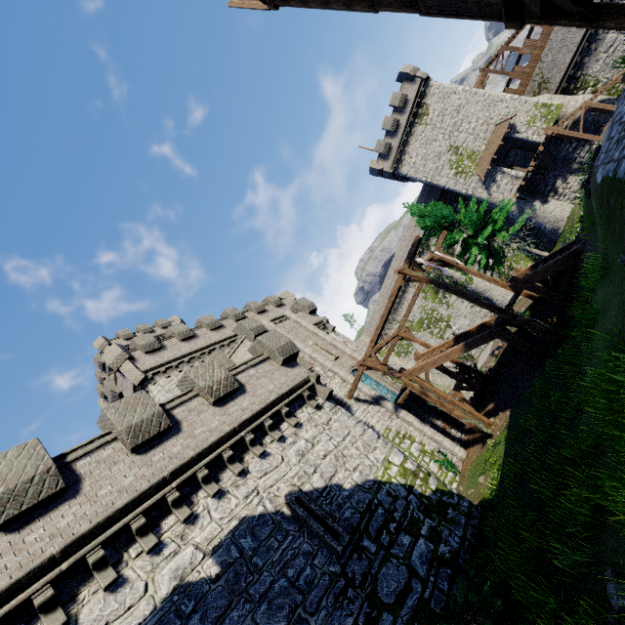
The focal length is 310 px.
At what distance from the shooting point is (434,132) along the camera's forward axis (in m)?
36.1

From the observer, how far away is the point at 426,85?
116ft

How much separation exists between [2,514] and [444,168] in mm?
42647

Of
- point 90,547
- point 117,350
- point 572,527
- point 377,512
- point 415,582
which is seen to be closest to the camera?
point 572,527

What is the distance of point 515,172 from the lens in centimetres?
3259

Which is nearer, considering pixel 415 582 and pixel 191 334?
pixel 415 582

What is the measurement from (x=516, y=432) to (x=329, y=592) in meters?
8.79

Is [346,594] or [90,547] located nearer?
[90,547]

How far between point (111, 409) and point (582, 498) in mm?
12187

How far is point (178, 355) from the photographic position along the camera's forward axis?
81.1ft

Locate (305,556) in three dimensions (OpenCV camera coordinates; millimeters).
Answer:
(-207, 6901, 8852)

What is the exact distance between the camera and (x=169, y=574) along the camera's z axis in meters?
7.75

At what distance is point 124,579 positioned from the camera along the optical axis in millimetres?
7457

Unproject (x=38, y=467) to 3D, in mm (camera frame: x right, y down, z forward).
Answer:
(-7108, 4017, 8109)

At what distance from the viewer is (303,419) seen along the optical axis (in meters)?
13.2

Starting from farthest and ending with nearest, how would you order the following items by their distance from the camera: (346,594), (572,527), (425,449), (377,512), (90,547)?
1. (425,449)
2. (377,512)
3. (346,594)
4. (90,547)
5. (572,527)

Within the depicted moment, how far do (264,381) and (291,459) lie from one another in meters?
3.61

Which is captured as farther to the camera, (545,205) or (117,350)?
(545,205)

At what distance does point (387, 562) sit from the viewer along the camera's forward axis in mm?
9258

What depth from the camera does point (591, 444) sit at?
6.59 m

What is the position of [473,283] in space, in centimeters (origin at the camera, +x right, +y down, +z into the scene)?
(2034, -365, 3956)

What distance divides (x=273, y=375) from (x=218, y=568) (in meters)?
7.30

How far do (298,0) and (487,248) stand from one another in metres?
17.1
